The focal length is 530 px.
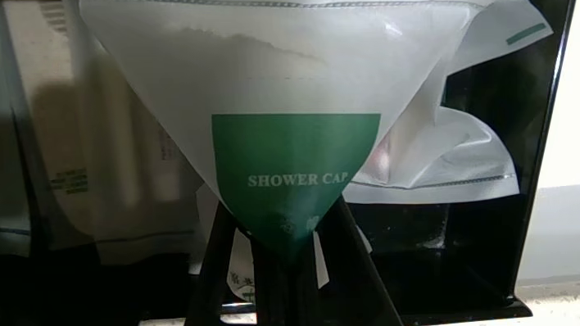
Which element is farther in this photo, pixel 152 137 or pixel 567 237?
pixel 567 237

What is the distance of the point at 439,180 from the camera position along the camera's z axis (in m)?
0.176

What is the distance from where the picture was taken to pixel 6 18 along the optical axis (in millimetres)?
145

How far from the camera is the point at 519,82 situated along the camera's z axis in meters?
0.173

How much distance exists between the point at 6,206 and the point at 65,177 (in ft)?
0.071

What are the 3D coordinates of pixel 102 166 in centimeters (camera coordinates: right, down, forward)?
(-5.9, 0.1, 16.1)

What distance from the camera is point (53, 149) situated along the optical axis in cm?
16.0

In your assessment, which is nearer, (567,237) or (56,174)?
(56,174)

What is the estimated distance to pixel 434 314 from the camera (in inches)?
6.86

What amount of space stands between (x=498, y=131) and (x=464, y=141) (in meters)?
0.015

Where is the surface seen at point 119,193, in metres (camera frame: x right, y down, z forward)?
(-0.055, 0.010, 0.165)

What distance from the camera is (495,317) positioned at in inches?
6.97

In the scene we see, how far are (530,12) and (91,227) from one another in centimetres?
14.6

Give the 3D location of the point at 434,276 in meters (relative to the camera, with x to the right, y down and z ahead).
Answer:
(0.051, 0.041, 0.196)

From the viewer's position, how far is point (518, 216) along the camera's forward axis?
17.8 centimetres

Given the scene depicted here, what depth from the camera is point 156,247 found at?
0.578 feet

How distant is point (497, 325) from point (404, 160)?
127 millimetres

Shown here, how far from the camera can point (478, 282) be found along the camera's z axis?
19.3cm

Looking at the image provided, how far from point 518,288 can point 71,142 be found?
207 mm

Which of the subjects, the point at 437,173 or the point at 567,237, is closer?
the point at 437,173

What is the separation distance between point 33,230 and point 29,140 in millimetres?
31
